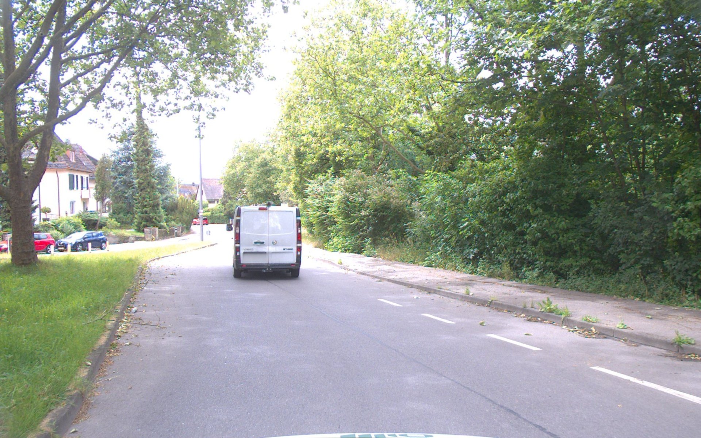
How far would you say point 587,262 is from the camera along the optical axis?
12.7m

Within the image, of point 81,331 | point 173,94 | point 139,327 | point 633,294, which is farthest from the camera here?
point 173,94

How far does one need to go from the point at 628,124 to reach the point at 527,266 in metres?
3.98

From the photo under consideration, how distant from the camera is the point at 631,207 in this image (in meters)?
11.9

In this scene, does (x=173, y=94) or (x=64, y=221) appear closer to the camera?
(x=173, y=94)

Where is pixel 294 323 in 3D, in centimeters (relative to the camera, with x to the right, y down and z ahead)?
(-94, 156, 891)

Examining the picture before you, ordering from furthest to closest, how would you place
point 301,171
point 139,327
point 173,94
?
point 301,171 → point 173,94 → point 139,327

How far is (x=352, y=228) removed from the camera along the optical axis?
26.9 metres

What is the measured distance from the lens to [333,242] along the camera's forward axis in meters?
30.4

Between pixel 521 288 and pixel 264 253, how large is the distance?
6634 mm

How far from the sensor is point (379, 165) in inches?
1209

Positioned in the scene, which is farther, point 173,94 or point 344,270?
point 173,94

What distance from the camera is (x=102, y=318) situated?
7.90m

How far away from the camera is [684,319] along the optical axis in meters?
8.35

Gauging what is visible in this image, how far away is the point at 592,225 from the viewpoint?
1268 cm

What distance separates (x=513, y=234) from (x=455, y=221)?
2.78 m

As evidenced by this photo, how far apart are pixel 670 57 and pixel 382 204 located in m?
15.8

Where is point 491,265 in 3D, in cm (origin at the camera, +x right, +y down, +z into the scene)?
(353, 126, 1537)

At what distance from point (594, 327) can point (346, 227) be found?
19845 millimetres

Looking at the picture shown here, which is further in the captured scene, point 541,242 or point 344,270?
point 344,270

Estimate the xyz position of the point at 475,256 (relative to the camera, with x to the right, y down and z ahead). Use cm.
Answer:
(354, 115, 1748)

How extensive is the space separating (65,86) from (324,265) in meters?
10.0

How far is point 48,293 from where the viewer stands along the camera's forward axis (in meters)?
10.6
